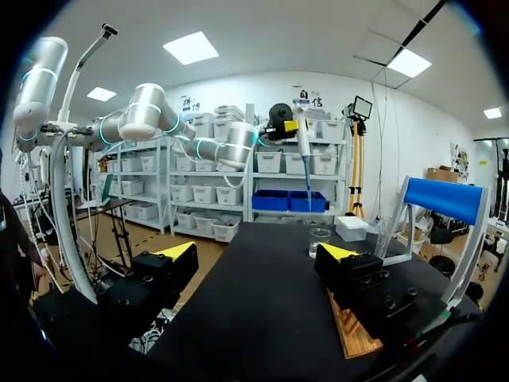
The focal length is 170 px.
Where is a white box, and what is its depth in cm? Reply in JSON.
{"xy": [269, 161], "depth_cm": 185.6}
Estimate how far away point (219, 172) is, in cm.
205.6
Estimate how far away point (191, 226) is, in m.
2.250
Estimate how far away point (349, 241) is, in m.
0.562
